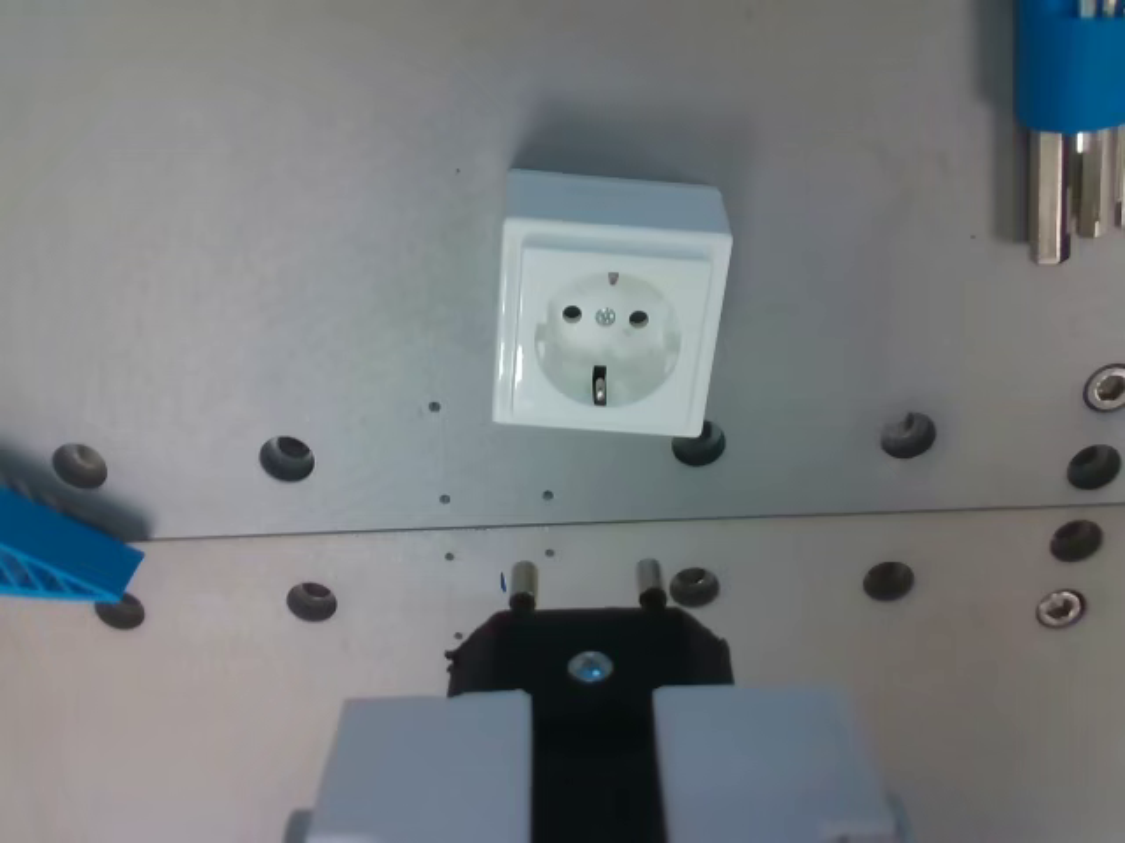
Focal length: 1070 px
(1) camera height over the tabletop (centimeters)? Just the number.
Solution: 31.8
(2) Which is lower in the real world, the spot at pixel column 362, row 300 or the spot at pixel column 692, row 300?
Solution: spot at pixel column 362, row 300
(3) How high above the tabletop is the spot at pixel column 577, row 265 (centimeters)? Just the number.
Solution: 5.0
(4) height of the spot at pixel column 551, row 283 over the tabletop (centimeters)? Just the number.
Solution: 4.9
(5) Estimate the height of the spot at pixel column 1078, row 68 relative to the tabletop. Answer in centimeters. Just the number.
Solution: 2.3
